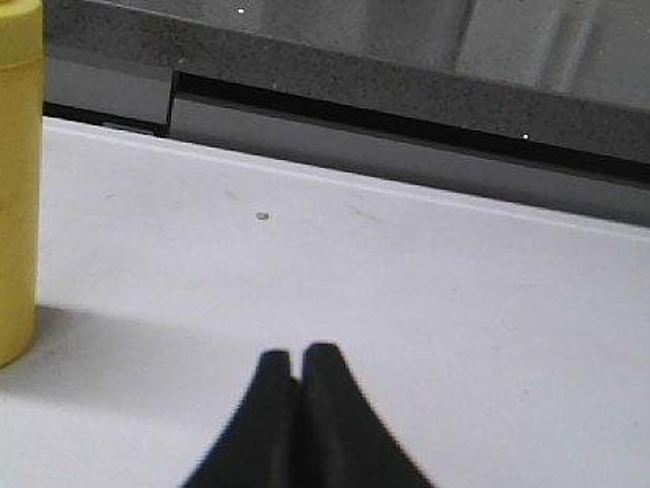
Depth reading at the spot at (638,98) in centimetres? 58.7
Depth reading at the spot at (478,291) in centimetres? 48.8
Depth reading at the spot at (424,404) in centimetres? 38.8
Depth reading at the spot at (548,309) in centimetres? 48.7
